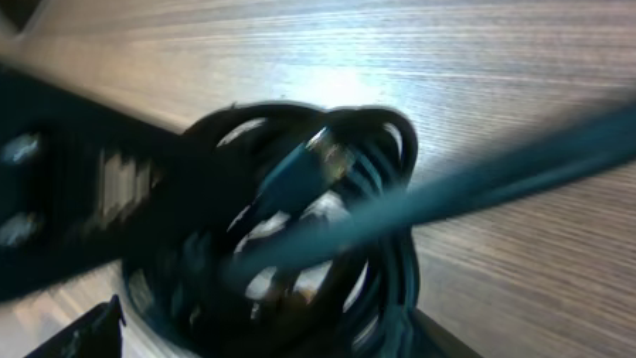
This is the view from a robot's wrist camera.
**Question:** please estimate depth for the spot at (x=143, y=105)
(A) 12 inches (B) 9 inches (C) 18 inches
**Answer:** (C)

**Question:** Which one is more distant from the lens: the spot at (x=268, y=136) or the spot at (x=393, y=60)?
(A) the spot at (x=268, y=136) (B) the spot at (x=393, y=60)
**Answer:** (B)

**Question:** Depth estimate for the spot at (x=135, y=252), please.
(A) 3 inches (B) 5 inches
**Answer:** (B)

**Question:** Please tell me the depth of the spot at (x=182, y=252) as seen from the camera.
(A) 3 inches (B) 5 inches (C) 8 inches
**Answer:** (B)

**Question:** From this vantage point, how far off is the spot at (x=16, y=316)?
(A) 15 inches (B) 22 inches (C) 11 inches (D) 7 inches
**Answer:** (B)

